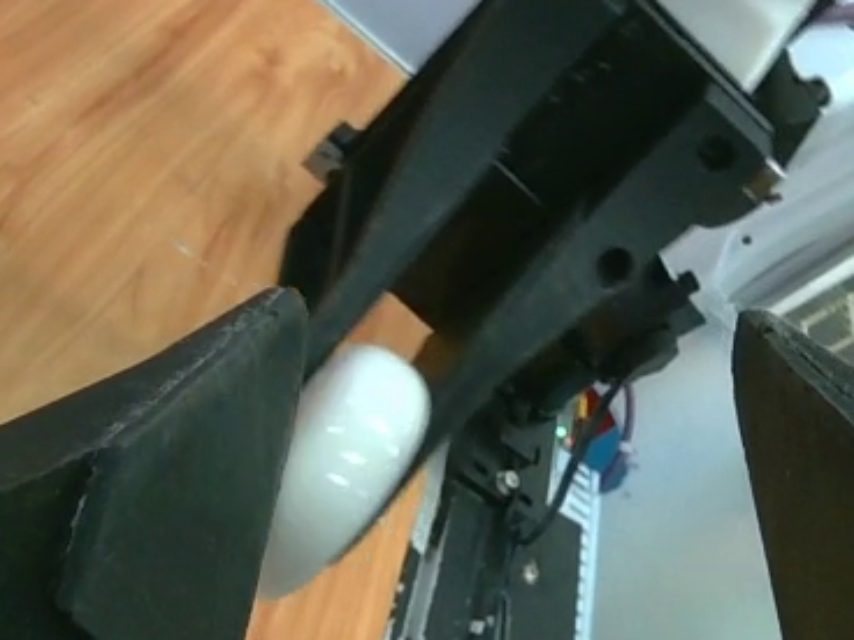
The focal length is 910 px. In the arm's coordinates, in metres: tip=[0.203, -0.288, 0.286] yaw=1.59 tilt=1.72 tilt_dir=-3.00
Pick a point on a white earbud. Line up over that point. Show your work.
White earbud: pixel (365, 406)
Spot straight below the gripper: (403, 400)
Error right in the image ≈ -0.008 m
Error up in the image ≈ -0.006 m
Image right, in the arm's axes = (cos(yaw), sin(yaw)) = (cos(1.59), sin(1.59)) = (-0.019, 1.000)
Image up, in the arm's axes = (-sin(yaw), cos(yaw)) = (-1.000, -0.019)
Move = error right × image right + error up × image up = -0.008 × (-0.019, 1.000) + (-0.006) × (-1.000, -0.019) = (0.006, -0.008) m
Target = tip + move = (0.203, -0.288) + (0.006, -0.008) = (0.209, -0.296) m
Length of the move = √(0.006² + (-0.008)²) = 0.010 m
Lined up already (within 0.02 m)? 0.010 < 0.02, so yes
